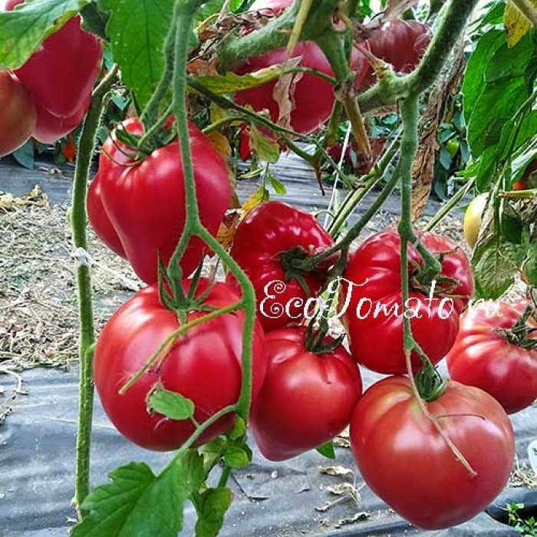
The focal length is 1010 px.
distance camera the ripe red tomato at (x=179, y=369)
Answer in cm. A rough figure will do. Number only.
55
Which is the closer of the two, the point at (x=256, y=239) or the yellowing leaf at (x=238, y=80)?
yellowing leaf at (x=238, y=80)
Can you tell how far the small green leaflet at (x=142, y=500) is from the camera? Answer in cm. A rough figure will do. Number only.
52
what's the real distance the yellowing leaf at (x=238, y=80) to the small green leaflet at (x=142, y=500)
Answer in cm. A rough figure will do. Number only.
25
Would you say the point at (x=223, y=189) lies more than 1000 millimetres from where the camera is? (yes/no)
No.
